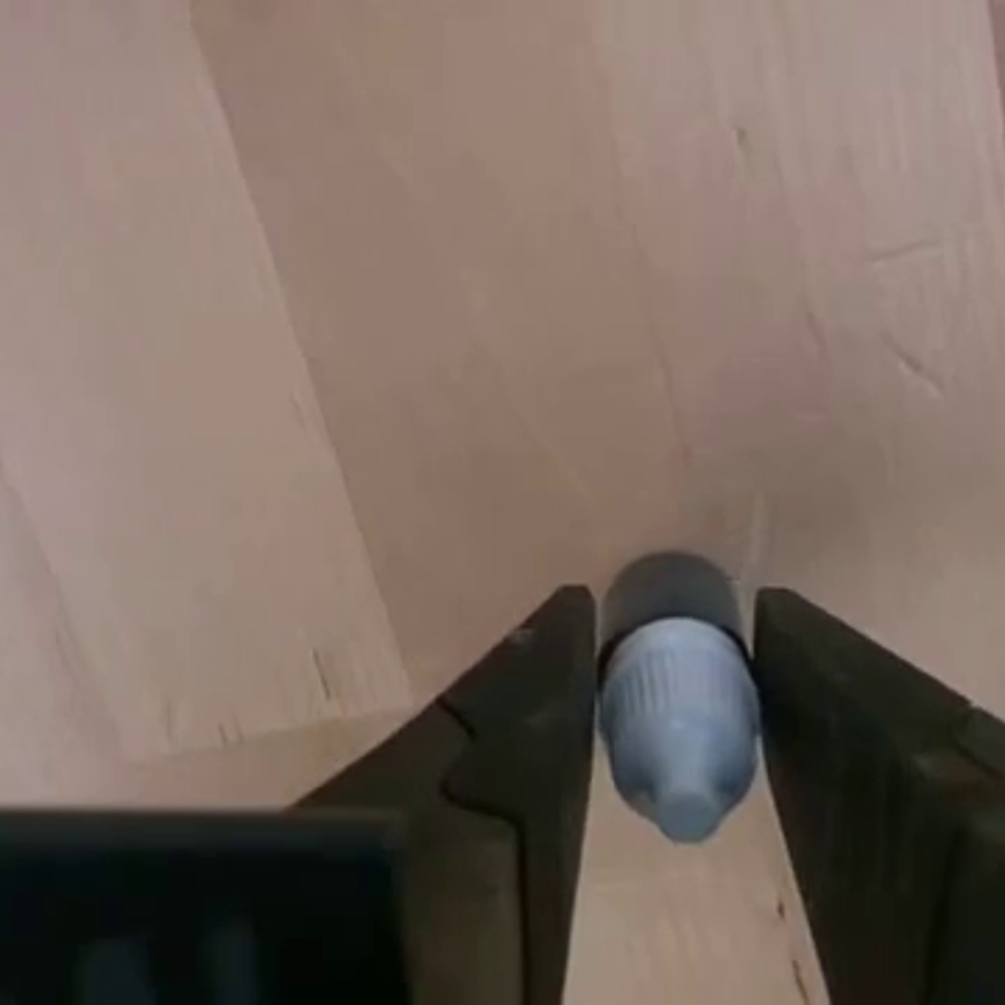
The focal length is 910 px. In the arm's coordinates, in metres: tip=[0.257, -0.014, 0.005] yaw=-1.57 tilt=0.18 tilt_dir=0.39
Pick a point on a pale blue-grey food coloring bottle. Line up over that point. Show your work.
Pale blue-grey food coloring bottle: at (674, 716)
Going straight down, the gripper lands at: (677, 654)
Offset right in the picture ~ -0.001 m
Offset up in the picture ~ 0.001 m
Picture right, in the arm's axes = (cos(yaw), sin(yaw)) = (cos(-1.57), sin(-1.57)) = (0.001, -1.000)
Picture up, in the arm's axes = (-sin(yaw), cos(yaw)) = (1.000, 0.001)
Move = offset right * picture right + offset up * picture up = -0.001 * (0.001, -1.000) + 0.001 * (1.000, 0.001) = (0.001, 0.001) m
Goal = tip + move = (0.257, -0.014) + (0.001, 0.001) = (0.258, -0.013) m
Distance to move = sqrt(0.001**2 + 0.001**2) = 0.001 m
Lined up before the move (within 0.02 m)? 0.001 < 0.02, so yes
